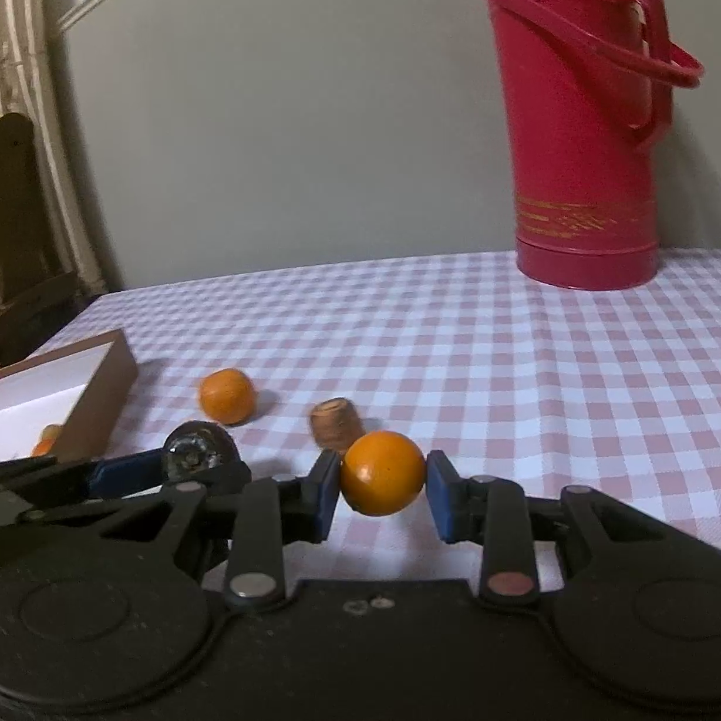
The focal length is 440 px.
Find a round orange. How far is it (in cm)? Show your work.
Position in the image: (386, 467)
Edges: (383, 431), (383, 515)
Apparent span = 515 - 431 = 84 px
Real span ≈ 2.8 cm
Distance from the camera = focal length · real span / apparent span = 440 · 2.8 / 84 = 14.7 cm
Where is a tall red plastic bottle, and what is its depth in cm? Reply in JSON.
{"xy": [591, 75], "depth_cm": 26.6}
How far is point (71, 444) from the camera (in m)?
0.225
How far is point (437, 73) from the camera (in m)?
0.421
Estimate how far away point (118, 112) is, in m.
0.533
